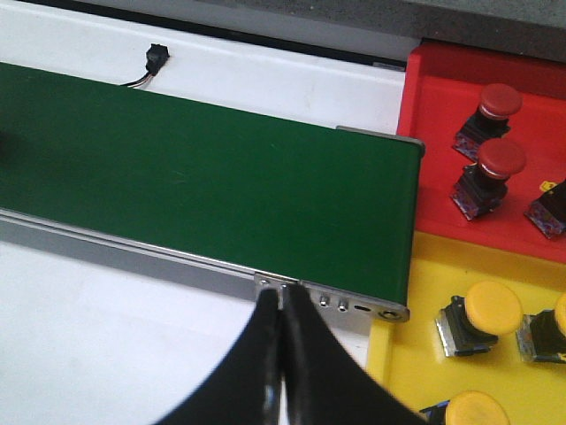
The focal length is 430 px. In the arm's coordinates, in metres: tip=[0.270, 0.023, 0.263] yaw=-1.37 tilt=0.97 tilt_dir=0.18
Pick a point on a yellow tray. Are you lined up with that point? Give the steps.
Yellow tray: at (408, 362)
Where the gripper would land if lowered straight down: below the image
Gap right in the image ~ 0.098 m
Gap up in the image ~ 0.055 m
Image right, in the arm's axes = (cos(yaw), sin(yaw)) = (cos(-1.37), sin(-1.37)) = (0.199, -0.980)
Image up, in the arm's axes = (-sin(yaw), cos(yaw)) = (0.980, 0.199)
Move = gap right * image right + gap up * image up = 0.098 * (0.199, -0.980) + 0.055 * (0.980, 0.199) = (0.073, -0.085) m
Target = tip + move = (0.270, 0.023) + (0.073, -0.085) = (0.343, -0.062) m
Distance to move = sqrt(0.073**2 + (-0.085)**2) = 0.112 m
Lined up (within 0.02 m)? 0.112 >= 0.02, so no
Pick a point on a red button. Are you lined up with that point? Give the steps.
Red button: at (500, 99)
Where the gripper would land if lowered straight down: below the image
Gap right in the image ~ 0.199 m
Gap up in the image ~ 0.261 m
Image right, in the arm's axes = (cos(yaw), sin(yaw)) = (cos(-1.37), sin(-1.37)) = (0.199, -0.980)
Image up, in the arm's axes = (-sin(yaw), cos(yaw)) = (0.980, 0.199)
Move = gap right * image right + gap up * image up = 0.199 * (0.199, -0.980) + 0.261 * (0.980, 0.199) = (0.295, -0.143) m
Target = tip + move = (0.270, 0.023) + (0.295, -0.143) = (0.565, -0.120) m
Distance to move = sqrt(0.295**2 + (-0.143)**2) = 0.328 m
Lined up (within 0.02 m)? 0.328 >= 0.02, so no
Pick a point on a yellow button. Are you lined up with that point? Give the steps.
Yellow button: at (493, 310)
Where the gripper would land if lowered straight down: below the image
Gap right in the image ~ 0.139 m
Gap up in the image ~ 0.067 m
Image right, in the arm's axes = (cos(yaw), sin(yaw)) = (cos(-1.37), sin(-1.37)) = (0.199, -0.980)
Image up, in the arm's axes = (-sin(yaw), cos(yaw)) = (0.980, 0.199)
Move = gap right * image right + gap up * image up = 0.139 * (0.199, -0.980) + 0.067 * (0.980, 0.199) = (0.093, -0.123) m
Target = tip + move = (0.270, 0.023) + (0.093, -0.123) = (0.363, -0.100) m
Distance to move = sqrt(0.093**2 + (-0.123)**2) = 0.154 m
Lined up (within 0.02 m)? 0.154 >= 0.02, so no
